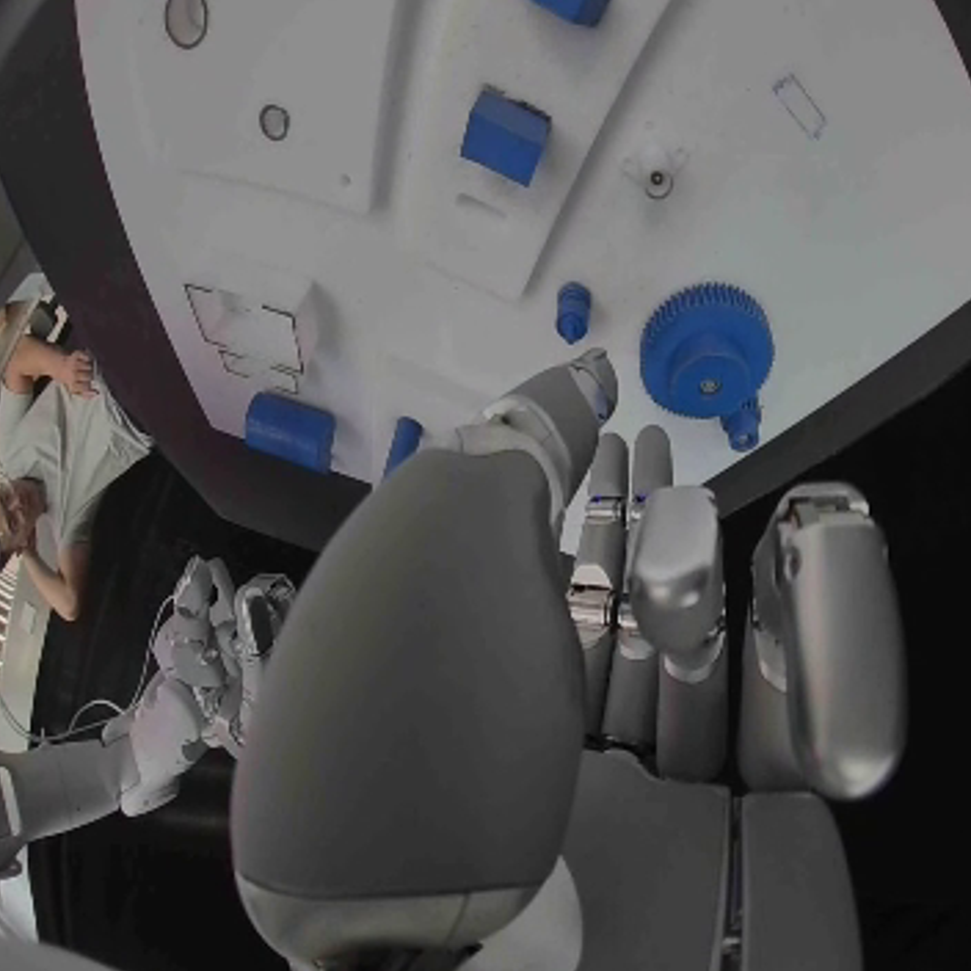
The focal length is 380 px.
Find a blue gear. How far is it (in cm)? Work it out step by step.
Position in the image: (707, 354)
Opposite edges: (707, 285), (707, 417)
Apparent size = 417 − 285 = 132 px
Real size ≈ 4.8 cm
Distance = focal length × real size ÷ apparent size = 380 × 4.8 ÷ 132 = 13.8 cm
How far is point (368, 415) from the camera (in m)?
0.229
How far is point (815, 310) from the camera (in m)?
0.117
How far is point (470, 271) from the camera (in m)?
0.132
